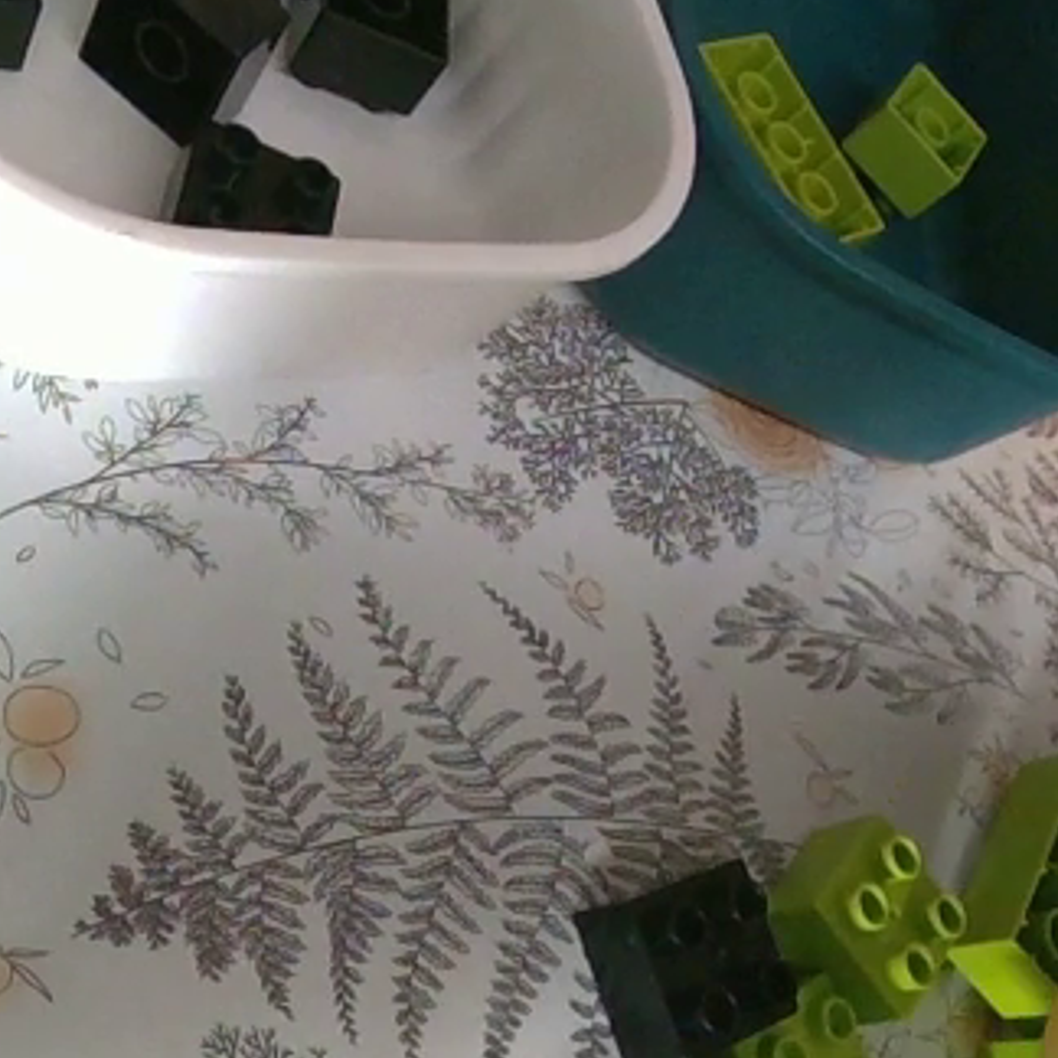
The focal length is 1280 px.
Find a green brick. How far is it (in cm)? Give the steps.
Position in the image: (863, 919)
Edge pixels: (825, 970), (919, 849)
Size in pixels = √((919 − 825)² + (970 − 849)²) = 153 px
Real size ≈ 3.3 cm
Depth = focal length × real size / size in pixels = 1280 × 3.3 / 153 = 27.6 cm
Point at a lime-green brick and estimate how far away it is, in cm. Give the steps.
Position in the image: (922, 145)
Edge pixels: (883, 109), (959, 185)
Size in pixels = √((959 − 883)² + (185 − 109)²) = 107 px
Real size ≈ 3.1 cm
Depth = focal length × real size / size in pixels = 1280 × 3.1 / 107 = 37.1 cm
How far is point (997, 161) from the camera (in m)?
0.386
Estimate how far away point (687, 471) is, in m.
0.313
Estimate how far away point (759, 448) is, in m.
0.328
